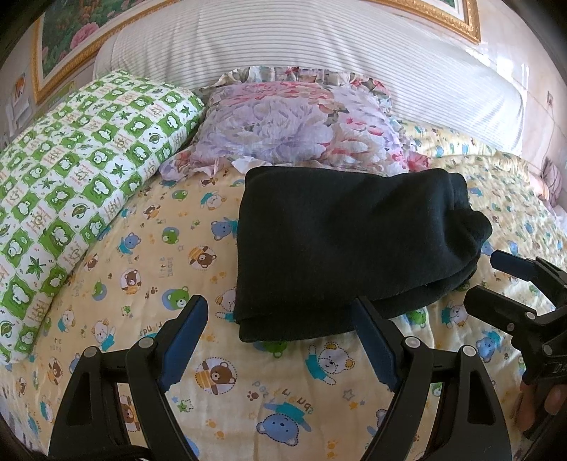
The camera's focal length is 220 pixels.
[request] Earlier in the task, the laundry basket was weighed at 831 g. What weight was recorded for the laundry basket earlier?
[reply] 831 g
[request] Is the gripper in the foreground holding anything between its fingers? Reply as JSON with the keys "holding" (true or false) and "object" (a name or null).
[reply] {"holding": false, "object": null}
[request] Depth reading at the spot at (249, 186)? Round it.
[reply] 0.20 m
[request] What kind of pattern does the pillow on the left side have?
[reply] It has a green and white check with little cartoon animals and leaf shapes.
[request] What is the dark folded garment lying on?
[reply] A cartoon-print bed sheet
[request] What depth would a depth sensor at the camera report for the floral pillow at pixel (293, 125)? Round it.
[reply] 0.31 m
